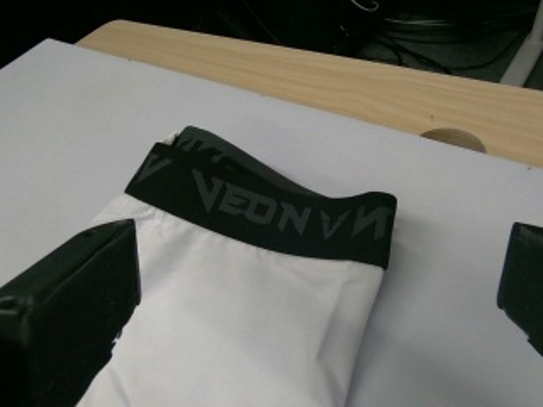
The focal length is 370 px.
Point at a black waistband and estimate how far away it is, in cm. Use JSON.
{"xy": [296, 224], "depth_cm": 18.8}
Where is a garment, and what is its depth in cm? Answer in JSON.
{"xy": [265, 253], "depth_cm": 19.5}
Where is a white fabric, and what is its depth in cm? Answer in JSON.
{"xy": [245, 326], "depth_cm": 18.3}
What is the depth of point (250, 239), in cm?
19.2
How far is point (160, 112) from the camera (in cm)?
32.9
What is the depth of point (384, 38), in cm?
152.6
